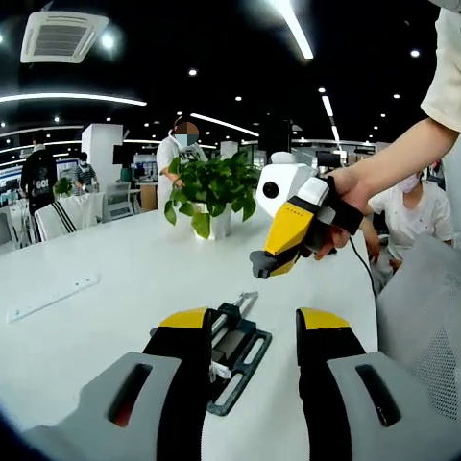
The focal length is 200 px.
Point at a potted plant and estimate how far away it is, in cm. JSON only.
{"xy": [218, 186], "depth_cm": 63.8}
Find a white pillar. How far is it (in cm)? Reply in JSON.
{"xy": [99, 138], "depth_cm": 351.5}
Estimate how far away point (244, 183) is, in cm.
67.5
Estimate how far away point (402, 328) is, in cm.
21.8
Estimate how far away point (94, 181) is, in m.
2.640
